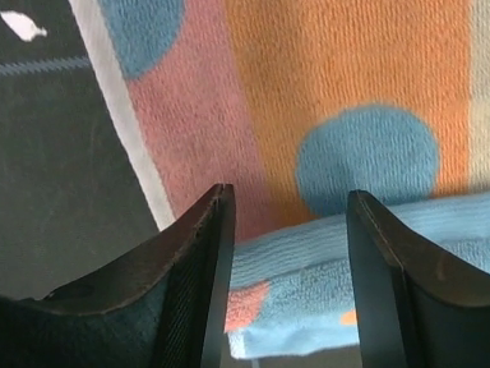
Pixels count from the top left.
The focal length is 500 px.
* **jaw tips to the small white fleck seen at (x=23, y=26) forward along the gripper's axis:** 3.1 cm.
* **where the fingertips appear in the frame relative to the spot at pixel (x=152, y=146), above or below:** Below.
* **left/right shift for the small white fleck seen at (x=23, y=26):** Left 7.3 cm.
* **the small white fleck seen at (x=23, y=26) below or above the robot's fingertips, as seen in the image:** Above.
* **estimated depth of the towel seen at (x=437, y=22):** 12.8 cm.
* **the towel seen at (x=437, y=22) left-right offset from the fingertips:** Right 3.8 cm.
